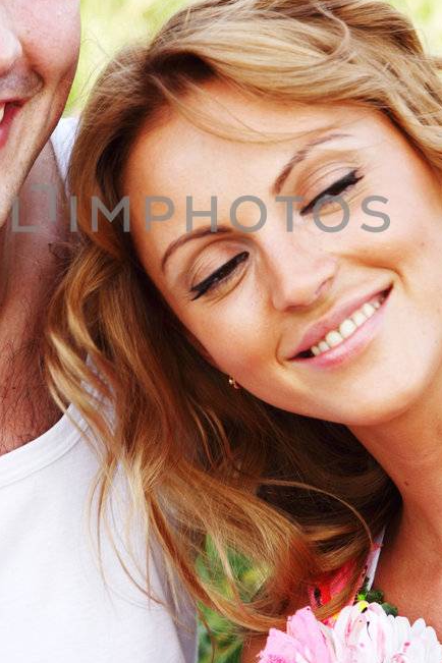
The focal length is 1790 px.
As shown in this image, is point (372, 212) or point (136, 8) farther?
point (136, 8)

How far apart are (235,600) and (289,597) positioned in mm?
129

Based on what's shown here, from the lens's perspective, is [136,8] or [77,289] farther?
[136,8]

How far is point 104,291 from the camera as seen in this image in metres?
2.73

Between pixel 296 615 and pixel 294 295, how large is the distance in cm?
50

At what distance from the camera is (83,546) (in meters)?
2.65

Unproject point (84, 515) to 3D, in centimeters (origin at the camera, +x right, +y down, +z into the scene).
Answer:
(-20, 27, 267)

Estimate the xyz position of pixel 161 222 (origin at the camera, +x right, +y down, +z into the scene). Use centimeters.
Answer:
(-8, -15, 250)

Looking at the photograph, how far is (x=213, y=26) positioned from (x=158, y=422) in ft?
2.05

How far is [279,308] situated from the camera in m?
2.39

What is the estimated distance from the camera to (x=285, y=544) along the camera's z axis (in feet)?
8.87

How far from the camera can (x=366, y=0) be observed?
264cm

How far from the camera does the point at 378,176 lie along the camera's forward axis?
243 cm

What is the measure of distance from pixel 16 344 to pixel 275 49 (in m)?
0.66

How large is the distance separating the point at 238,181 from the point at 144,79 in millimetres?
239

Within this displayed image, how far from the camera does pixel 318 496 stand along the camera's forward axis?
2.80 m

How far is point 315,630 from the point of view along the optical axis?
254 cm

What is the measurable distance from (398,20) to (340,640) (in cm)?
91

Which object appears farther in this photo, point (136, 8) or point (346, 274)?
point (136, 8)

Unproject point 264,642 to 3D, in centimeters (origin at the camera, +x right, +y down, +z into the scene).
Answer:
(6, 46, 269)

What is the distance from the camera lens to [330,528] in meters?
2.75
